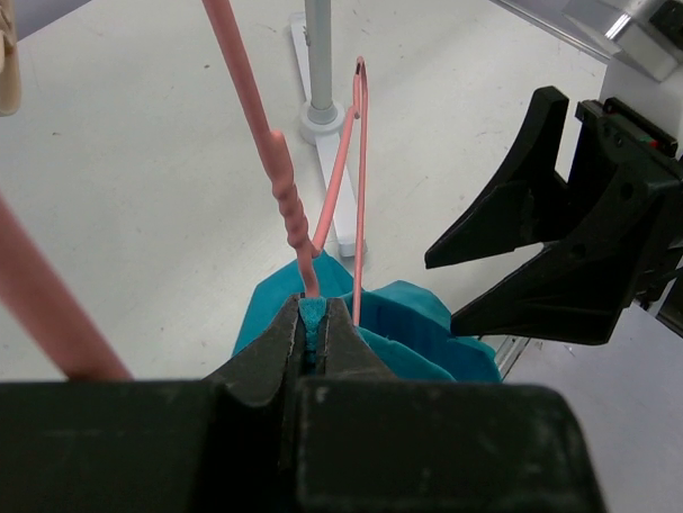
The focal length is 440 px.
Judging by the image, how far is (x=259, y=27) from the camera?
2.045 feet

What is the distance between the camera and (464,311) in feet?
0.793

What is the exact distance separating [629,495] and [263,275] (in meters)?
0.404

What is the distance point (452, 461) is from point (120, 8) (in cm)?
77.1

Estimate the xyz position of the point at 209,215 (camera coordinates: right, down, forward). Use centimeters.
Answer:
(-14.8, -4.6, 49.5)

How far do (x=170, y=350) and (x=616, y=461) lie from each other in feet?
1.436

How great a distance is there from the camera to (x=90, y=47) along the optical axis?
589 millimetres

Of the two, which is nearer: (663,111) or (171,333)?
(663,111)

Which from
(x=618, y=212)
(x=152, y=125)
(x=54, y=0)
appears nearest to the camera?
(x=618, y=212)

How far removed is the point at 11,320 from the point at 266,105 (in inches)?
14.65

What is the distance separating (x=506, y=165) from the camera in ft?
0.853

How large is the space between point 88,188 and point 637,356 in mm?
626

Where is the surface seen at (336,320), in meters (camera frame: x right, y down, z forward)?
(-0.001, 0.017, 0.118)

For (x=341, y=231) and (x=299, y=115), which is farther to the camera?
(x=299, y=115)

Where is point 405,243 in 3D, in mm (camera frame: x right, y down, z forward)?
(71, -14, 495)

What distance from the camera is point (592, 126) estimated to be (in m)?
0.228

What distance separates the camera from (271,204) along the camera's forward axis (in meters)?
0.506

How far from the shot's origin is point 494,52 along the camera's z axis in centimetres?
62.9

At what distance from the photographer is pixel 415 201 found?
1.699ft

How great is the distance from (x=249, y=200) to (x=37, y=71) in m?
0.348

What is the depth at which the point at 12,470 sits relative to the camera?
0.100 feet

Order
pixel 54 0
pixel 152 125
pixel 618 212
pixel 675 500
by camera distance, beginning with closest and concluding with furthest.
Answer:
pixel 618 212, pixel 675 500, pixel 152 125, pixel 54 0

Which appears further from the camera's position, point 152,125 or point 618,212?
point 152,125
